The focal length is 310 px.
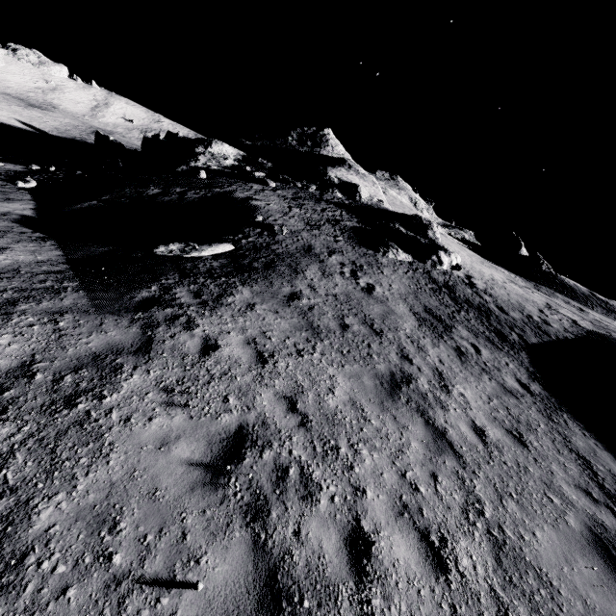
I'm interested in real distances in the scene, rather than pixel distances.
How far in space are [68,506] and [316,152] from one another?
46.7 m

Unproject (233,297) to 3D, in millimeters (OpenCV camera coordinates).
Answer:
(-2064, -280, 8523)

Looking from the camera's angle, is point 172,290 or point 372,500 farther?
point 172,290

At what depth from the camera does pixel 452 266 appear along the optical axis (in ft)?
65.5

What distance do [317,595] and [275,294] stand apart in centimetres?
736

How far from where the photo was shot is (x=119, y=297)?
22.2 feet

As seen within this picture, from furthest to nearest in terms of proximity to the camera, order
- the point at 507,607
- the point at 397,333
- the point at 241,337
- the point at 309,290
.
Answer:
1. the point at 309,290
2. the point at 397,333
3. the point at 241,337
4. the point at 507,607

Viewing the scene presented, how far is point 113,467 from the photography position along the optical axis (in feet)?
11.7

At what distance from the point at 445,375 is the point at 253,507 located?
6269mm

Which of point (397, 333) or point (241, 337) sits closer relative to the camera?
point (241, 337)

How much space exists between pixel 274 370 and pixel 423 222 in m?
23.4

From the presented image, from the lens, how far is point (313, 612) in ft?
9.66

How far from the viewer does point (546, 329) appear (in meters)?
15.2

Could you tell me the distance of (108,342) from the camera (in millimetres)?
5340

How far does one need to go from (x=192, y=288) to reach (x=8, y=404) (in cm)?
478

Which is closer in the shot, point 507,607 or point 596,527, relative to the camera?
point 507,607

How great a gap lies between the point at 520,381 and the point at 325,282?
7065 millimetres

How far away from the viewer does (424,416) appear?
6.34 m

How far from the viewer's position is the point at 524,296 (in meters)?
20.0

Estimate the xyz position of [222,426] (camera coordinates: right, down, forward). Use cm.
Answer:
(-125, 175, 453)

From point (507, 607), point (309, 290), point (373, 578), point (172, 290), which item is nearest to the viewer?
point (373, 578)

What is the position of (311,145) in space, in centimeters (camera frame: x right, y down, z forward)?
(48, -2327, 4419)

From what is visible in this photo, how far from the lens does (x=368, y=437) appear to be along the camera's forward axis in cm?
531
